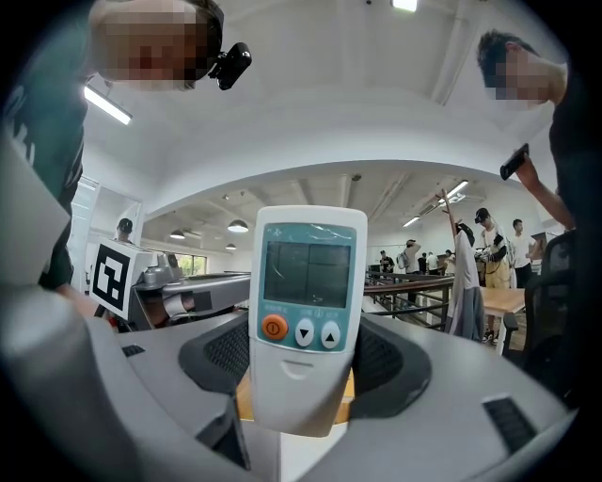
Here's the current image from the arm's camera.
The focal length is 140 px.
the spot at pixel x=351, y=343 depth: 0.07 m
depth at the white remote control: 0.07 m
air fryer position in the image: no air fryer in this image
